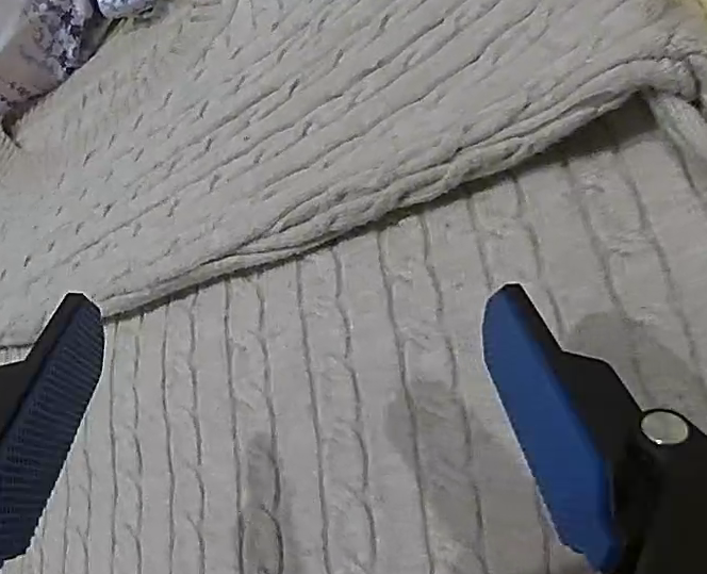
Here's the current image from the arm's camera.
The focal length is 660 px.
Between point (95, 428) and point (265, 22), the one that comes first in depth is point (95, 428).
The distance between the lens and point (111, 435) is 0.214 m.
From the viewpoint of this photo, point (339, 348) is 0.175 m away.
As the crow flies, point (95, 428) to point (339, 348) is 0.103 m.
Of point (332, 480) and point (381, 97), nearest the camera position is point (332, 480).
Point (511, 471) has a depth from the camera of 0.138 m.
